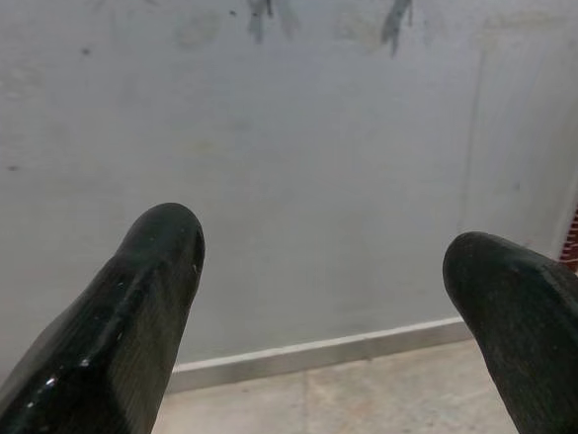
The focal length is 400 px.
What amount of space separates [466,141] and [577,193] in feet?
1.129

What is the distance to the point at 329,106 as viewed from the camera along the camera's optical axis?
78.7cm

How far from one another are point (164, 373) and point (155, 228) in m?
0.030

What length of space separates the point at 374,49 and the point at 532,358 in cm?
76.2

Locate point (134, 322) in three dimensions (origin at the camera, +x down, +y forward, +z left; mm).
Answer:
(17, 64, 24)

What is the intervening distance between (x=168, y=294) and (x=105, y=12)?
0.726m

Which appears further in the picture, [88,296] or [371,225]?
[371,225]

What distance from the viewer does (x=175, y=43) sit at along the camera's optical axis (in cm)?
69.6

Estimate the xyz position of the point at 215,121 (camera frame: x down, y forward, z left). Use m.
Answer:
(-0.185, 0.783, 0.141)

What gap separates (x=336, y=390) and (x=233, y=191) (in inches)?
24.00

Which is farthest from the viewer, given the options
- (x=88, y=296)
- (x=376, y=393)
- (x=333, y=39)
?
(x=376, y=393)

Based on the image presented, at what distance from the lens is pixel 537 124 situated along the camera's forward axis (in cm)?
85.4

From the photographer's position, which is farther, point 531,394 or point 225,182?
point 225,182

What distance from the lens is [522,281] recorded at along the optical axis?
7.3cm

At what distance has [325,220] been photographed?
900mm

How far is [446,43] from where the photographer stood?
76.0 cm

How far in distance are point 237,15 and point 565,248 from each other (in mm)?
969

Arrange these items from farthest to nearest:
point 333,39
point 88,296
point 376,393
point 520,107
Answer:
point 376,393 → point 520,107 → point 333,39 → point 88,296

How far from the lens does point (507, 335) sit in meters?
0.075

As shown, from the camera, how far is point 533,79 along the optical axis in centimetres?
81.4

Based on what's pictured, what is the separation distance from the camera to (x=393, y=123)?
81.5 centimetres

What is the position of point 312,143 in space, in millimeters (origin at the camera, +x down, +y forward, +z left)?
(-148, 818, -49)
